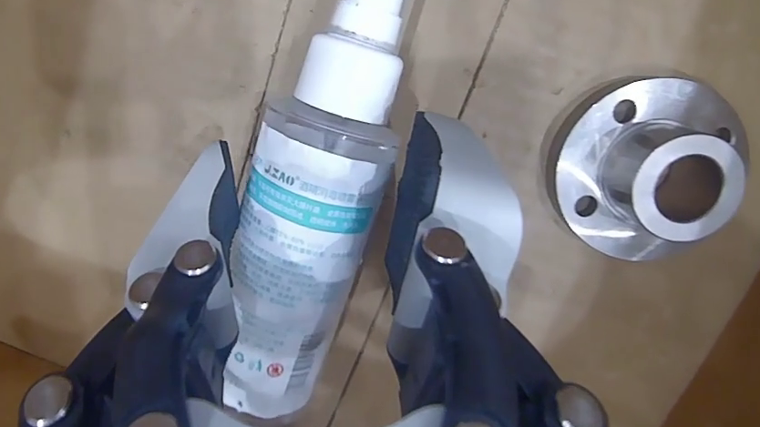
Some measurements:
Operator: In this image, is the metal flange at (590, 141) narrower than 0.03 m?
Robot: No.
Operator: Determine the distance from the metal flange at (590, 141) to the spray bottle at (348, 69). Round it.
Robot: My estimate is 0.08 m.
